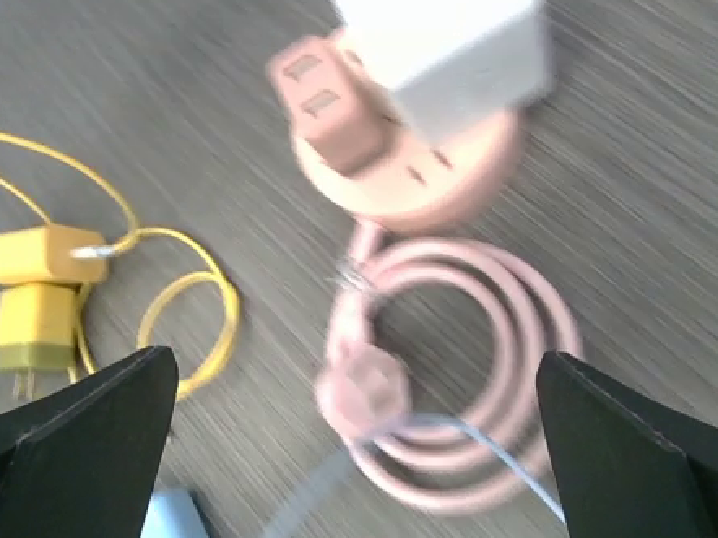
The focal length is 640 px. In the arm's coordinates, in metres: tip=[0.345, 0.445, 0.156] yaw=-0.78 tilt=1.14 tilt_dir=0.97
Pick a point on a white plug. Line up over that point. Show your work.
White plug: at (439, 4)
Spot straight below the gripper: (468, 399)
Error right in the image ~ 0.013 m, ignoring height (the point only appears left of the landing spot because of the viewpoint)
Error up in the image ~ 0.123 m
Image right, in the arm's axes = (cos(yaw), sin(yaw)) = (cos(-0.78), sin(-0.78)) = (0.711, -0.703)
Image up, in the arm's axes = (-sin(yaw), cos(yaw)) = (0.703, 0.711)
Move = error right * image right + error up * image up = 0.013 * (0.711, -0.703) + 0.123 * (0.703, 0.711) = (0.096, 0.078) m
New position = tip + move = (0.345, 0.445) + (0.096, 0.078) = (0.441, 0.523) m
Distance to move = sqrt(0.096**2 + 0.078**2) = 0.124 m
Lined up before moving (within 0.02 m)? 0.124 >= 0.02, so no
